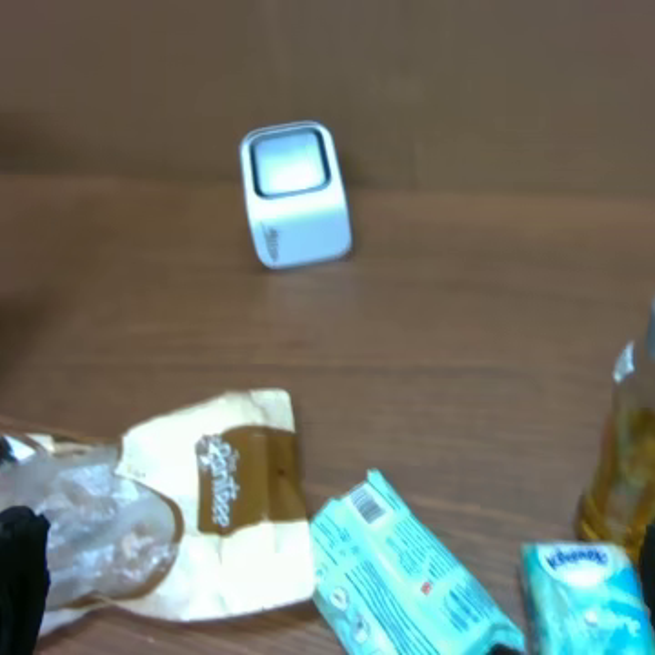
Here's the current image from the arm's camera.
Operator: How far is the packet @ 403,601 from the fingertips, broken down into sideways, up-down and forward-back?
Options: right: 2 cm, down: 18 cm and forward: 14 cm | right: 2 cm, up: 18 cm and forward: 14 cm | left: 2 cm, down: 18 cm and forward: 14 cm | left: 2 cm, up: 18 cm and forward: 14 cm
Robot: right: 2 cm, down: 18 cm and forward: 14 cm
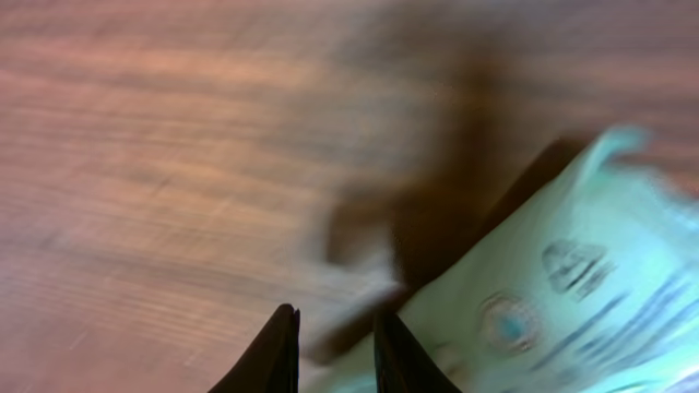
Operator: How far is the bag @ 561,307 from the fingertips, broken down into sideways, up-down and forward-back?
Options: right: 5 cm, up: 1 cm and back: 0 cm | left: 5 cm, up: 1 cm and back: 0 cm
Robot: right: 5 cm, up: 1 cm and back: 0 cm
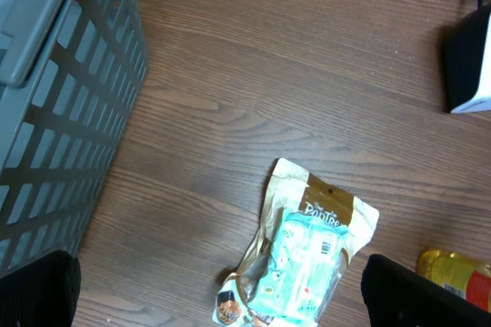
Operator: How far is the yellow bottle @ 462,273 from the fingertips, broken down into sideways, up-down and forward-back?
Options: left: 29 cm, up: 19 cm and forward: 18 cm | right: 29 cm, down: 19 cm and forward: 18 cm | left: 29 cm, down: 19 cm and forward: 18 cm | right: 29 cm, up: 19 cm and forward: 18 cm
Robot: right: 29 cm, down: 19 cm and forward: 18 cm
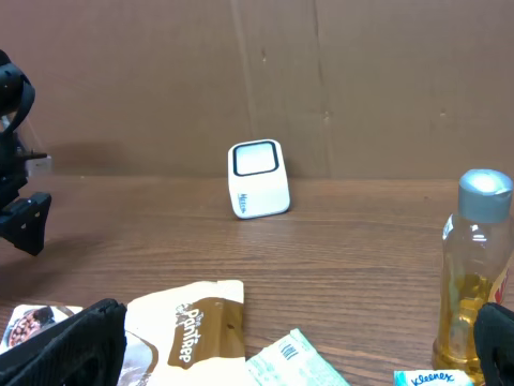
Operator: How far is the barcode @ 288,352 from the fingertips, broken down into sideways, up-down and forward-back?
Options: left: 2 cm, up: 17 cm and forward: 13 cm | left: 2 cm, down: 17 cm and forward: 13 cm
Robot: left: 2 cm, down: 17 cm and forward: 13 cm
